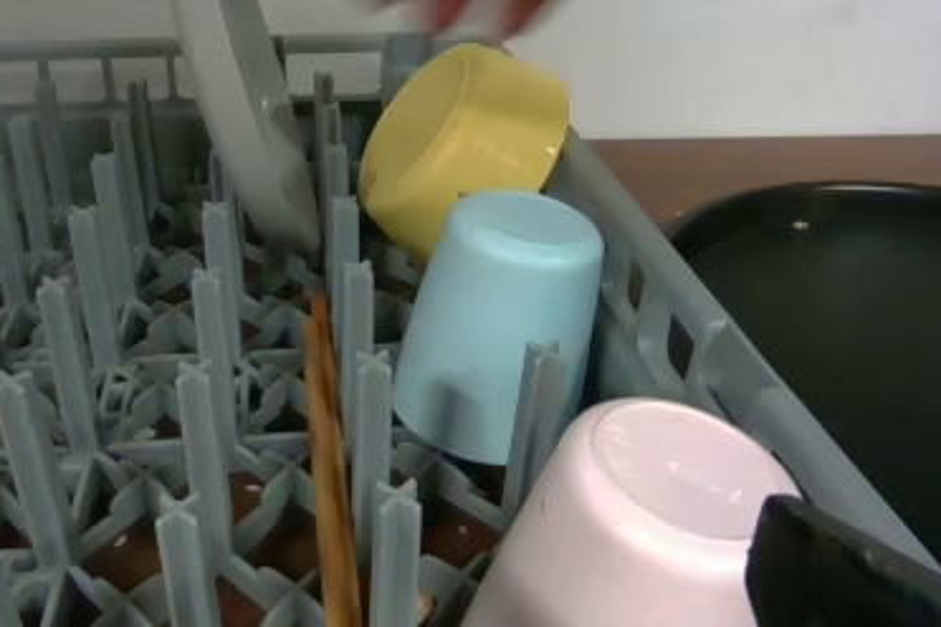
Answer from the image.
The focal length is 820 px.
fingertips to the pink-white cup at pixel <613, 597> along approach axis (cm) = 6
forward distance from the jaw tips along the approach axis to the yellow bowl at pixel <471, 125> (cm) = 29
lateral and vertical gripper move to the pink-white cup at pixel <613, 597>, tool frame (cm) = 6 to the right, 7 down
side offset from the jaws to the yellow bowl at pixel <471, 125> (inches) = 2 to the right
